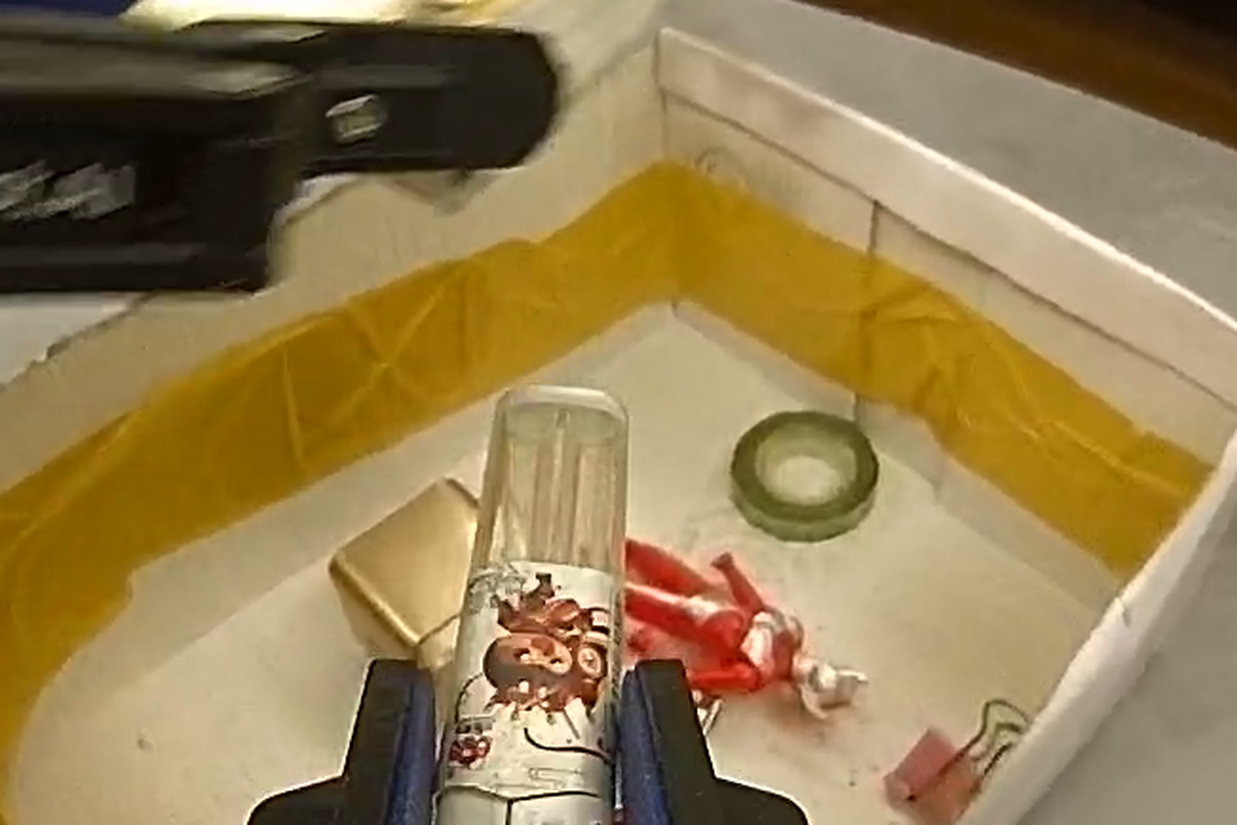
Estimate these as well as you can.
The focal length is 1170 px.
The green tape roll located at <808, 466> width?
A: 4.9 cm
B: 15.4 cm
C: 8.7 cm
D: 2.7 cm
A
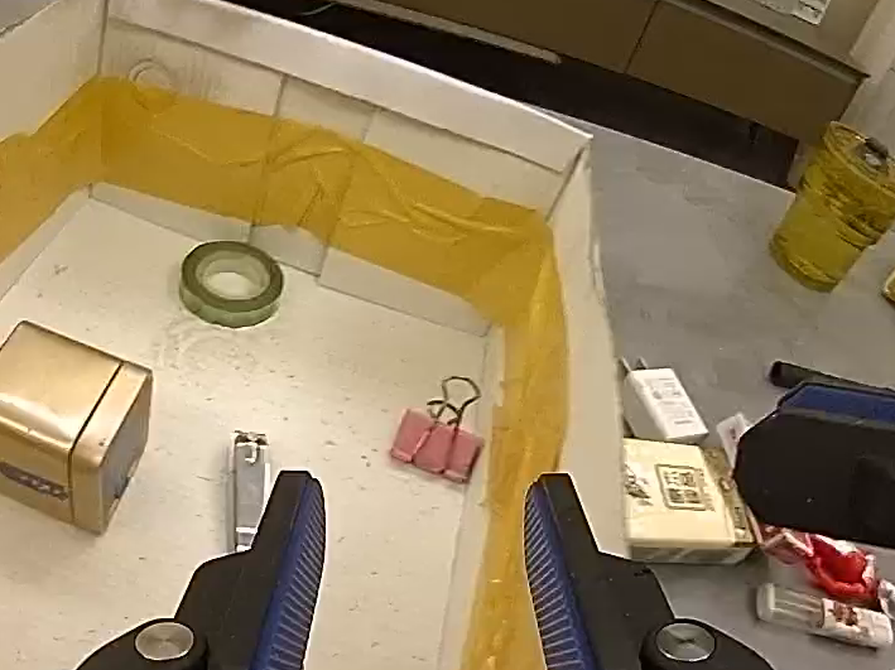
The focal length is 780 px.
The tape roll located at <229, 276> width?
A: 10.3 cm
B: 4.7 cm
B
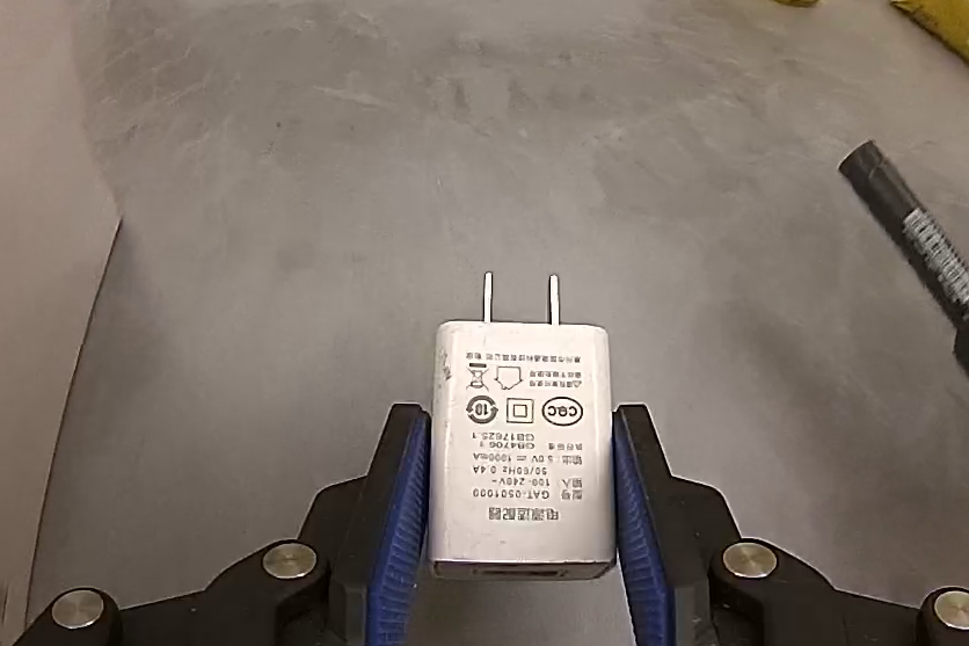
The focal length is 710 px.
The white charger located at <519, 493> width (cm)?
2.9 cm
